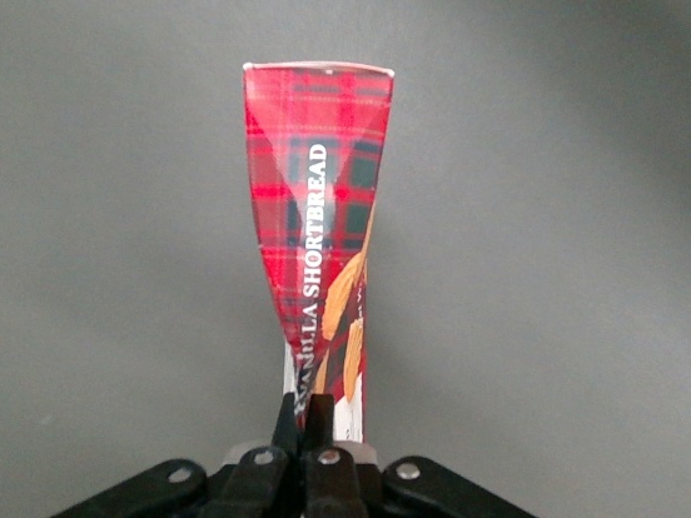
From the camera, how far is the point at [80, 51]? 37.6 centimeters
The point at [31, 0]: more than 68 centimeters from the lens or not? no
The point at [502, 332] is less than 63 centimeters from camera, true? yes
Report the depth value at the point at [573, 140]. 38.6 centimeters
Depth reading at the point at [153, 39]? 37.4 centimeters
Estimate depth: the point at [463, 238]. 39.7 centimeters
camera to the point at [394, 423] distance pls 42.1 centimeters
